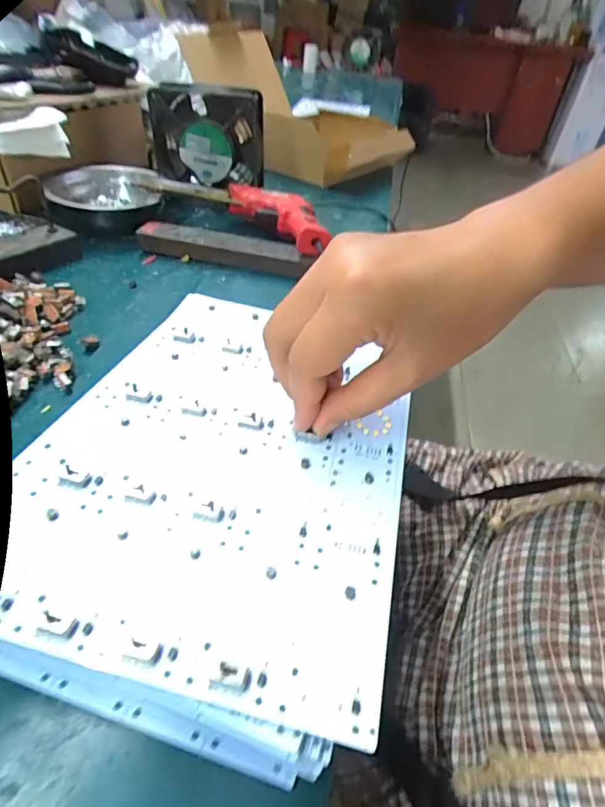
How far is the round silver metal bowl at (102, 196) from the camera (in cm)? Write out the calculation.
Opposite edges: (43, 198), (162, 198)
Physical span ≈ 12.7 cm
Span in pixels = 162 - 43 = 119 px
Focal length ≈ 470 px
Depth = focal length * physical span / span in pixels = 470 * 12.7 / 119 = 50.2 cm
